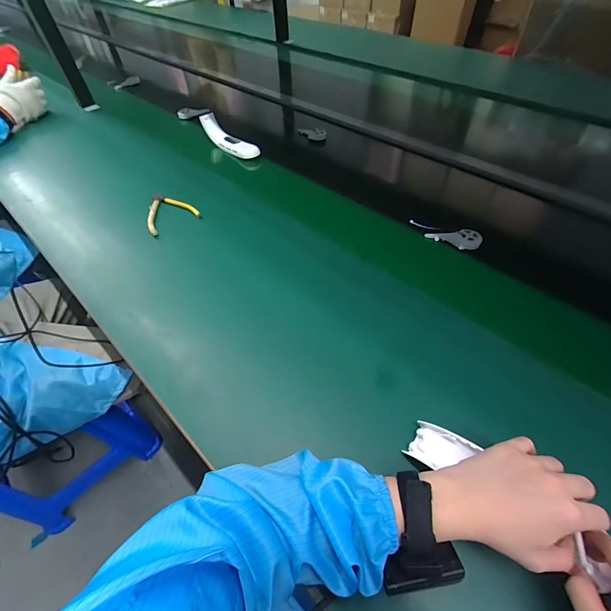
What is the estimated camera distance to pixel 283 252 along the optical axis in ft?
2.154

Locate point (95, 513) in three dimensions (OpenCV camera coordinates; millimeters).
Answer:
(-667, 662, 1034)

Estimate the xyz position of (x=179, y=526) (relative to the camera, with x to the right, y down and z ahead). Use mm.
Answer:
(-94, 165, 243)

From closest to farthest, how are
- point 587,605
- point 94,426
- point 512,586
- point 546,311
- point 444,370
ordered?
point 587,605 < point 512,586 < point 444,370 < point 546,311 < point 94,426

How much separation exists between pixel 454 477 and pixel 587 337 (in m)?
0.491

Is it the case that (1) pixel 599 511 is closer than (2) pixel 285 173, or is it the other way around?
(1) pixel 599 511

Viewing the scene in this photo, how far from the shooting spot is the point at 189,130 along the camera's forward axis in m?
1.042

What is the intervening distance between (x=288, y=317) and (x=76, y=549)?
1.012 meters

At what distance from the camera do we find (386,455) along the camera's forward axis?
66.7 centimetres

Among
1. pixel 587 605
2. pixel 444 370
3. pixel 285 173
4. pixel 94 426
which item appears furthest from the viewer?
pixel 94 426

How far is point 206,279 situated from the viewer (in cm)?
68.5

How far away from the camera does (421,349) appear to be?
0.578 metres

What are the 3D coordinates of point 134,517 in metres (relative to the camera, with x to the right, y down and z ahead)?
(-0.547, 0.678, 1.043)

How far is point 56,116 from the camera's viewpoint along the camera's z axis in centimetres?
107.4

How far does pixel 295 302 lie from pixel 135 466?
0.904 m

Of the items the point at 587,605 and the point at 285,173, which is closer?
the point at 587,605

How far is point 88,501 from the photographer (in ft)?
3.449

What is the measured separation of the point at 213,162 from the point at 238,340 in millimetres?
568

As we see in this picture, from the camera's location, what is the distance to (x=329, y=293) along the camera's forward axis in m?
0.657

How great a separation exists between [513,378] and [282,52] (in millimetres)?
1715

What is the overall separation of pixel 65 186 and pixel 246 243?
0.518 metres

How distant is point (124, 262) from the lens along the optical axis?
637mm

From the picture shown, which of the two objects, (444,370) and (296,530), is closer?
(296,530)
